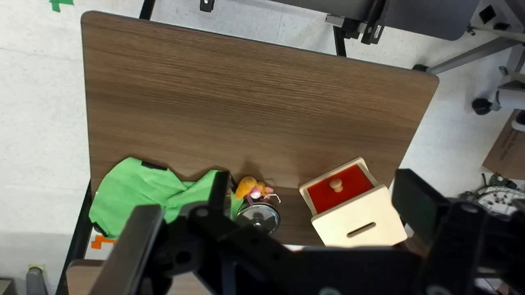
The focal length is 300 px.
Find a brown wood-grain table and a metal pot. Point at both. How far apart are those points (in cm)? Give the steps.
Brown wood-grain table: pixel (262, 103), depth ≈ 55.6 cm
Metal pot: pixel (266, 217), depth ≈ 66.9 cm
Offset in the image plane ≈ 23.9 cm
Depth offset = 66.9 - 55.6 = 11.3 cm
Straight-line distance = √(offset in the image plane² + depth offset²) = √(23.9² + 11.3²) = 26.4 cm
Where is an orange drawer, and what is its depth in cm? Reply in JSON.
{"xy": [348, 191], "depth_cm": 58.2}
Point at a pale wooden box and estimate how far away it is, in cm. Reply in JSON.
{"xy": [361, 225], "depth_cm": 57.6}
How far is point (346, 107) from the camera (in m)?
0.572
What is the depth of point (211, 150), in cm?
59.4
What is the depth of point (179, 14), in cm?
108.5
